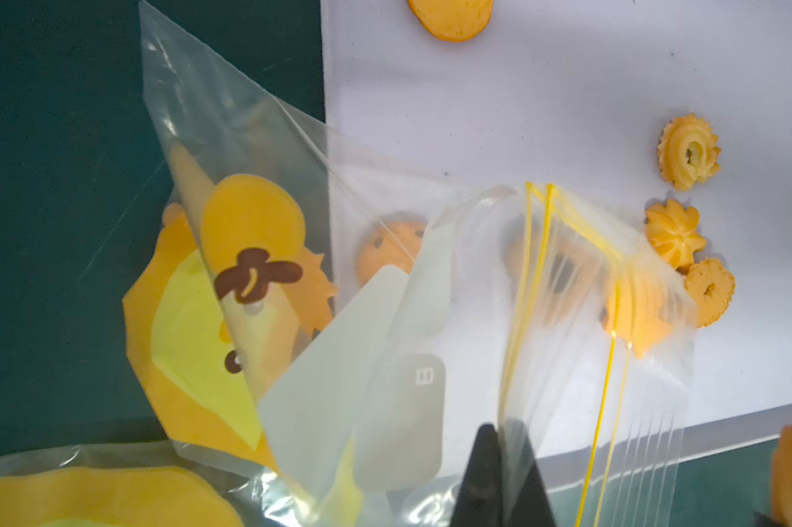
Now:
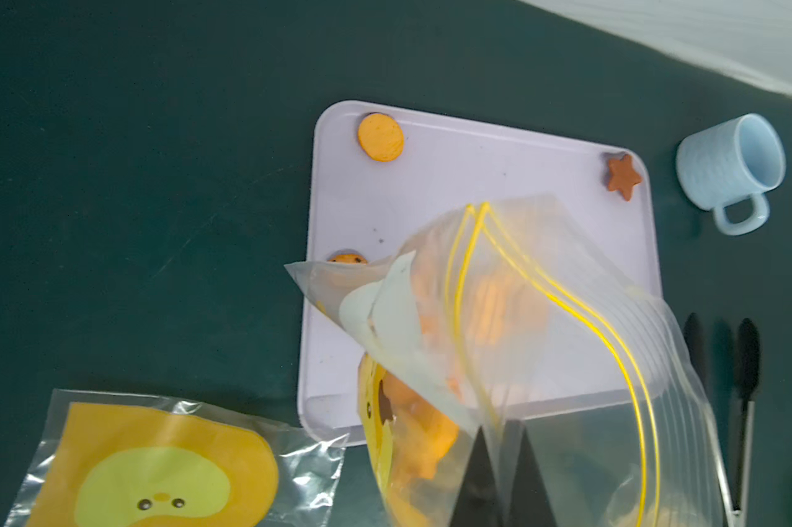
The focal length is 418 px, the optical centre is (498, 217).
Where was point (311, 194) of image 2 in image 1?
[329, 111]
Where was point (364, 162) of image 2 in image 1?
[420, 43]
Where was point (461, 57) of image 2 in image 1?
out of view
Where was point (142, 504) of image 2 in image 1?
out of view
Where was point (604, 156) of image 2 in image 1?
out of view
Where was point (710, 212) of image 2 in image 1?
out of view
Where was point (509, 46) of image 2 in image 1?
out of view
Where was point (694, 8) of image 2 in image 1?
out of view
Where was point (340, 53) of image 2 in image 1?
out of view
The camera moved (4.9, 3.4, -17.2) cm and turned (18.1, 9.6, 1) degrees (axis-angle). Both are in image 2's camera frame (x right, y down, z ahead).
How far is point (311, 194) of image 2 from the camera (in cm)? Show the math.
Same point in image 1: (329, 111)
Lens distortion: small
With the camera's turn undone = (329, 111) rotated by (-18.1, -9.6, -1) degrees = (246, 246)
Parallax in x = 246 − 311 = -65 px
Pixels from centre = 246 − 498 = -252 px
Depth = (focal length × move right − pixels from centre × move ahead) / parallax = (418 × 4.9 − (-252) × (-17.2)) / (-65) = (2048.2 − 4334.4) / (-65) = -2286.2 / (-65) = 35.2 cm
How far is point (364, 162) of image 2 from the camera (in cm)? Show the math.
Same point in image 1: (420, 43)
Lens distortion: small, but non-square pixels can throw off triangulation
Depth ≈ 37.4 cm
